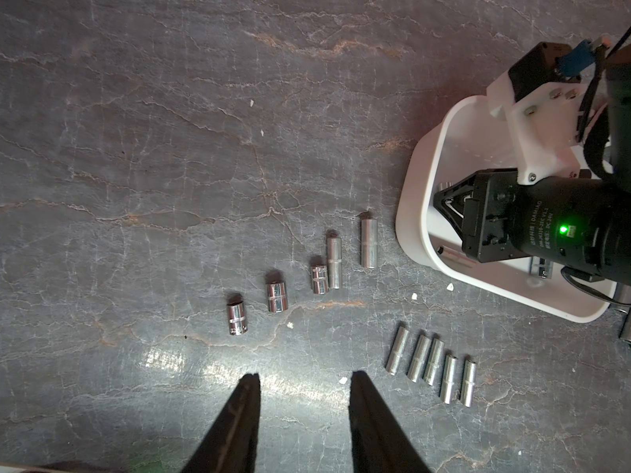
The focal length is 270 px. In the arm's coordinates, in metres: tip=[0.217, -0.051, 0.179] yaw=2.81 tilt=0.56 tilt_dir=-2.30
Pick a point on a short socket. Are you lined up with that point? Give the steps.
Short socket: pixel (276, 288)
Going straight down, the gripper lands at: (263, 298)
Error right in the image ≈ 0.011 m
Error up in the image ≈ 0.012 m
Image right, in the arm's axes = (cos(yaw), sin(yaw)) = (cos(2.81), sin(2.81)) = (-0.946, 0.326)
Image up, in the arm's axes = (-sin(yaw), cos(yaw)) = (-0.326, -0.946)
Move = error right * image right + error up * image up = 0.011 * (-0.946, 0.326) + 0.012 * (-0.326, -0.946) = (-0.014, -0.008) m
Goal = tip + move = (0.217, -0.051) + (-0.014, -0.008) = (0.203, -0.059) m
Length of the move = sqrt((-0.014)^2 + (-0.008)^2) = 0.016 m
Lined up (within 0.02 m)? 0.016 < 0.02, so yes
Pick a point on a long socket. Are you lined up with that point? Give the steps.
Long socket: pixel (392, 367)
Going straight down, the gripper lands at: (263, 298)
Error right in the image ≈ 0.135 m
Error up in the image ≈ -0.072 m
Image right, in the arm's axes = (cos(yaw), sin(yaw)) = (cos(2.81), sin(2.81)) = (-0.946, 0.326)
Image up, in the arm's axes = (-sin(yaw), cos(yaw)) = (-0.326, -0.946)
Move = error right * image right + error up * image up = 0.135 * (-0.946, 0.326) + (-0.072) * (-0.326, -0.946) = (-0.104, 0.112) m
Goal = tip + move = (0.217, -0.051) + (-0.104, 0.112) = (0.113, 0.061) m
Length of the move = sqrt((-0.104)^2 + 0.112^2) = 0.153 m
Lined up (within 0.02 m)? 0.153 >= 0.02, so no
